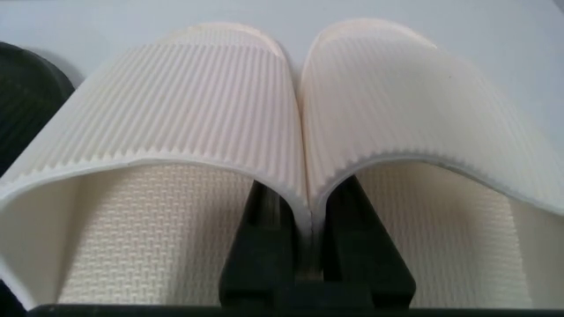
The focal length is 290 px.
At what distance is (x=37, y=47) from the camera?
20.4 centimetres

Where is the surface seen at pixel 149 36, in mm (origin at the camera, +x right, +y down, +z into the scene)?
(-98, -90, 212)

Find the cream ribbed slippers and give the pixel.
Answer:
(203, 105)

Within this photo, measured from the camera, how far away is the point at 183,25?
20.8 cm

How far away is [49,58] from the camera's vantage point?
8.32 inches

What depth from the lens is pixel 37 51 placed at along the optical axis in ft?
0.676

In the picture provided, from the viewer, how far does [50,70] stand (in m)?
0.190

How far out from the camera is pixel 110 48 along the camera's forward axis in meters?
0.215

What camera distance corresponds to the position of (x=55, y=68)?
0.657ft

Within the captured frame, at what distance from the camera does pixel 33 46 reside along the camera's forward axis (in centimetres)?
20.3
